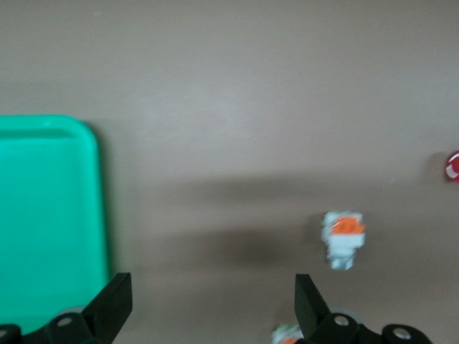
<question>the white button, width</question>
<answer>It's about 4.5 cm across.</answer>
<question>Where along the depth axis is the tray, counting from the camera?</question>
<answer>Close to 33.2 cm.</answer>
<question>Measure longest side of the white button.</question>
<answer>About 6.6 cm, I think.</answer>
